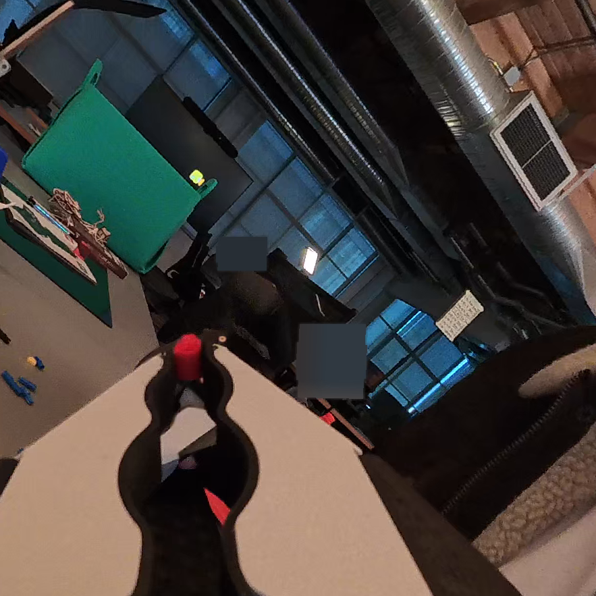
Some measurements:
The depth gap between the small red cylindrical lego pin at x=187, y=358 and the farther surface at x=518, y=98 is 405 centimetres.
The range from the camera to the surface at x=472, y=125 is 427 centimetres.
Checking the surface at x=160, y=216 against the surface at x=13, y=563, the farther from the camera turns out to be the surface at x=160, y=216.
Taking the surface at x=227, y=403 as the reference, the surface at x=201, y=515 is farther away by 29 centimetres.
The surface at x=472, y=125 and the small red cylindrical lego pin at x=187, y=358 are 442 centimetres apart.
